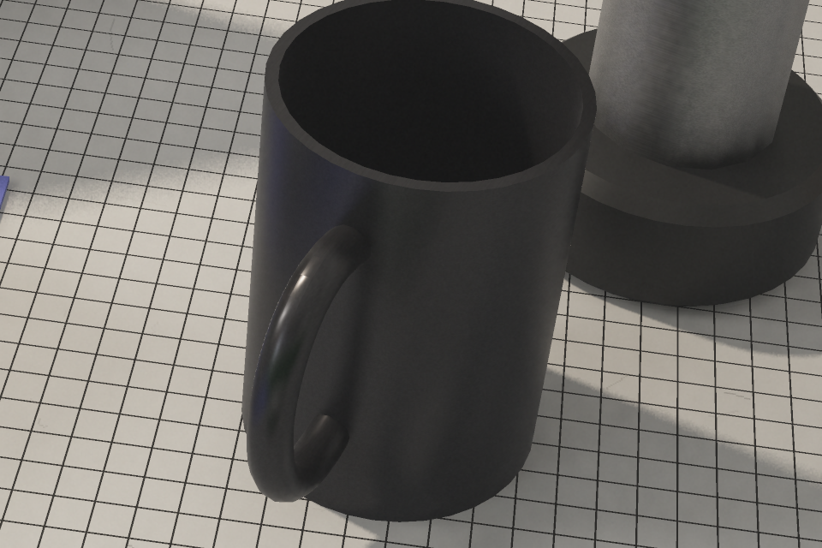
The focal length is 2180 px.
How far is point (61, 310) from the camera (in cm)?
55.5
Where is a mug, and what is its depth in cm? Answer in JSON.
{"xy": [408, 253], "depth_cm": 45.7}
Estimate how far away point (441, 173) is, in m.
0.530
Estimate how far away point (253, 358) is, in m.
0.510
